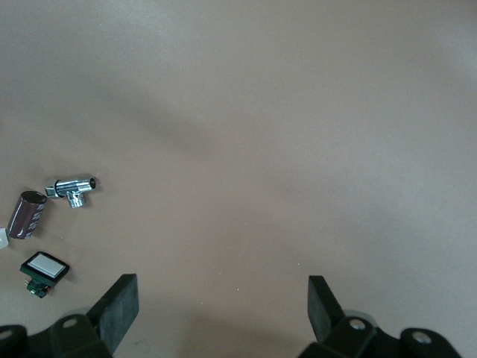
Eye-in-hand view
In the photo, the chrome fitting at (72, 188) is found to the left of the gripper.
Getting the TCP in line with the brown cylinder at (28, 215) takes 26.8 cm left and 0.0 cm up.
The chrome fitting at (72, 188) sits 37.0 cm from the camera.
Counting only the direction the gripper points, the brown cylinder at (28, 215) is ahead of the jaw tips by 21.1 cm.
